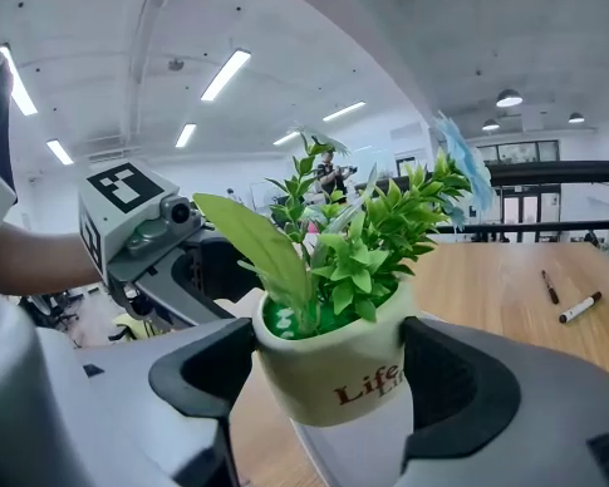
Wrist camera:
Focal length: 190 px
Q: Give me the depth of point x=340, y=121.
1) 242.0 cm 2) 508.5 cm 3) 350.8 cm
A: 2
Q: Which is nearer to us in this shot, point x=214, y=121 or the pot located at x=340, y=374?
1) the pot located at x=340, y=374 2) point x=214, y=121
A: 1
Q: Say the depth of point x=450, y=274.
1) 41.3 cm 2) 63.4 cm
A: 1
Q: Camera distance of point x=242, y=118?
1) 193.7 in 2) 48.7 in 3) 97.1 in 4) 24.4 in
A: 1
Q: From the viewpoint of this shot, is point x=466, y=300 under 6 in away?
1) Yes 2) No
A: 2
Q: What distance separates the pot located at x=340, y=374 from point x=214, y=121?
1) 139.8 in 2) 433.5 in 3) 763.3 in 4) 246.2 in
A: 4
